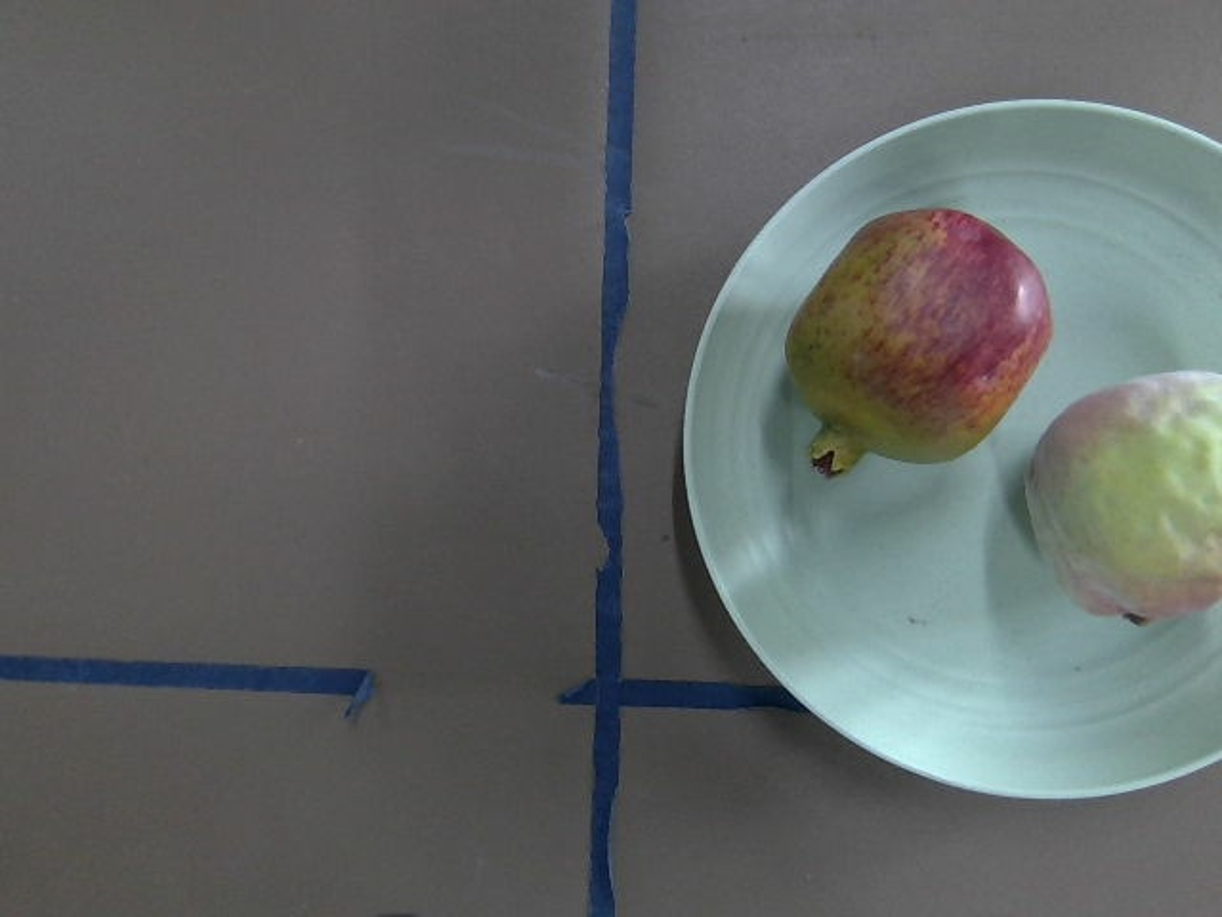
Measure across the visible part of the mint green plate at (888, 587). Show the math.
Real span ≈ 22.0 cm
Edge pixels: (952, 113), (952, 784)
Span in pixels = 784 − 113 = 671 px
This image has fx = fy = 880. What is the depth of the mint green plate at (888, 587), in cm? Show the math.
Distance from the camera = focal length × real span ÷ span in pixels = 880 × 22.0 ÷ 671 = 28.9 cm
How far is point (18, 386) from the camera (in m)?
0.357
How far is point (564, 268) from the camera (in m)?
0.336
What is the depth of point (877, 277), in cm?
24.9
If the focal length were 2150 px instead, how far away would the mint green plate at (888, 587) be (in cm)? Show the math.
Distance from the camera = focal length × real span ÷ span in pixels = 2150 × 22.0 ÷ 671 = 70.5 cm
